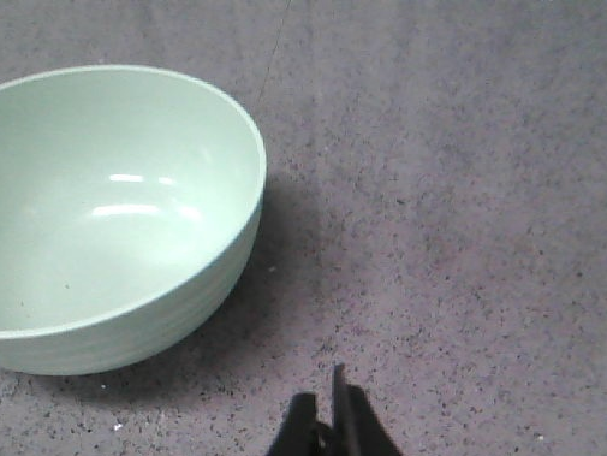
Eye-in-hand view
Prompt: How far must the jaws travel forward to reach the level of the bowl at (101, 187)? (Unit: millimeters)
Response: Approx. 284 mm

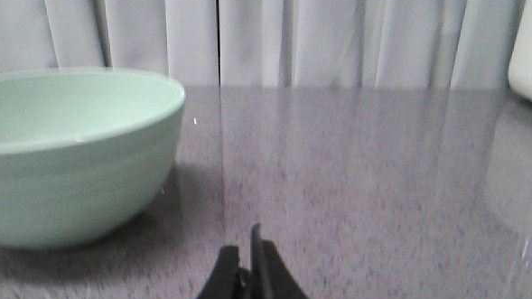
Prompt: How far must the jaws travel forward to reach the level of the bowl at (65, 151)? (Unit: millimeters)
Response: Approx. 127 mm

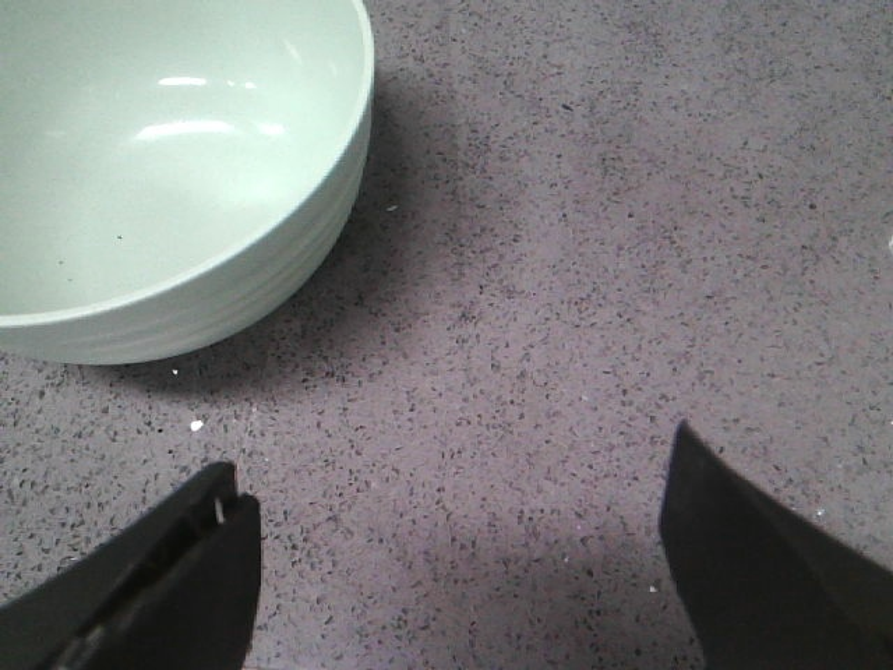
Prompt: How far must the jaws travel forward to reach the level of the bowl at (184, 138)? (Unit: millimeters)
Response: Approx. 243 mm

